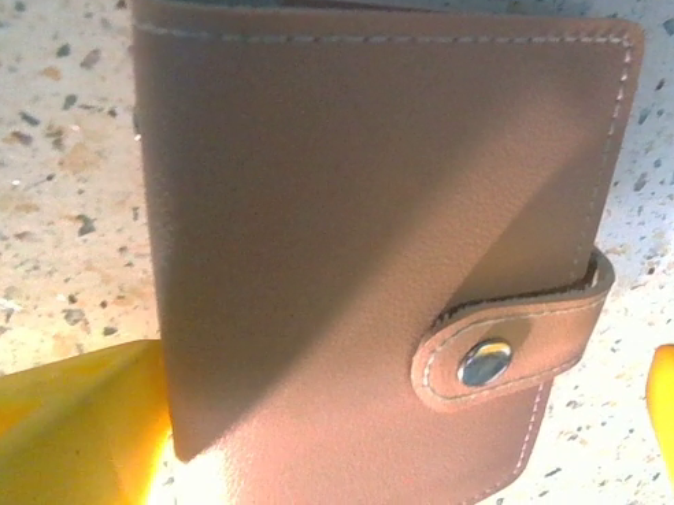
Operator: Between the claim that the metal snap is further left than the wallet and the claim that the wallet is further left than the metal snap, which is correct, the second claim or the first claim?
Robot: the second claim
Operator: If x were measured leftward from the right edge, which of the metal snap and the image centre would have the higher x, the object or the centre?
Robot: the centre
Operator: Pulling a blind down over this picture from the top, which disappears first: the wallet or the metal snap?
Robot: the wallet
